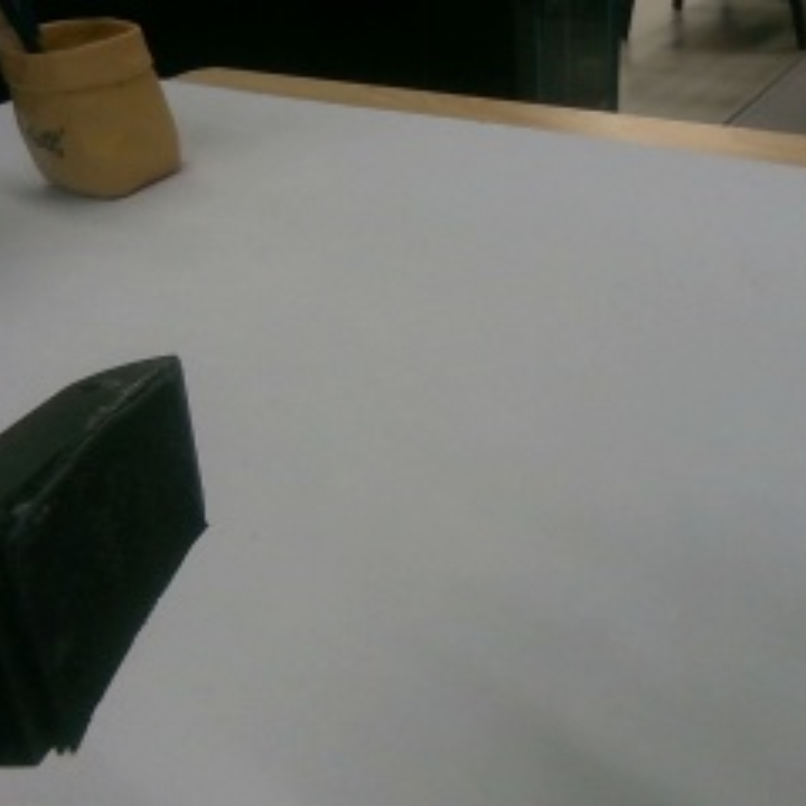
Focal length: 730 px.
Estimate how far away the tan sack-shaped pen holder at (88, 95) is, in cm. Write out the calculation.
Real size: about 7.7 cm
Opposite edges: (21, 132), (157, 83)
Size in pixels = sqrt((157 - 21)^2 + (132 - 83)^2) = 145 px
Depth = focal length * real size / size in pixels = 730 * 7.7 / 145 = 38.8 cm
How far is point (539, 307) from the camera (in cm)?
28.3
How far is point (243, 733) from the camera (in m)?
0.158
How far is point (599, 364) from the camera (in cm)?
25.0
